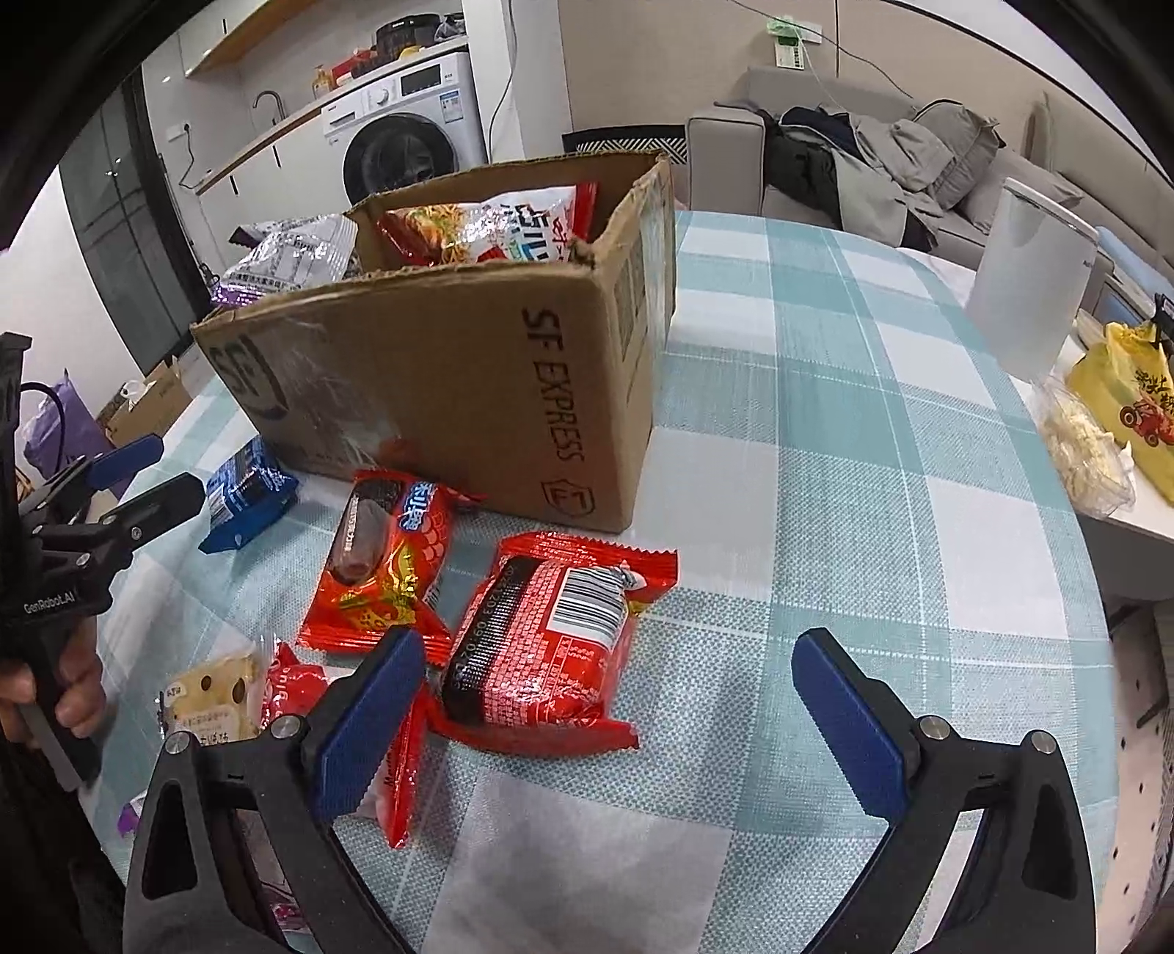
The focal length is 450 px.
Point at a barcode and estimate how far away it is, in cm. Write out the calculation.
Pixel: (588, 607)
Opposite edges: (559, 590), (626, 614)
Apparent size = sqrt((626 - 559)^2 + (614 - 590)^2) = 71 px
Physical size: about 2.2 cm
Depth = focal length * physical size / apparent size = 450 * 2.2 / 71 = 13.9 cm
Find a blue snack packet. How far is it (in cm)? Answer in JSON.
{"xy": [250, 492], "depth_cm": 18.4}
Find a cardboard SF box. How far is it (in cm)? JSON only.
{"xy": [503, 382], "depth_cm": 12.5}
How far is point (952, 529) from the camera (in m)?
0.17
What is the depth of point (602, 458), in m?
0.14
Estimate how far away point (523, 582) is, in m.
0.14
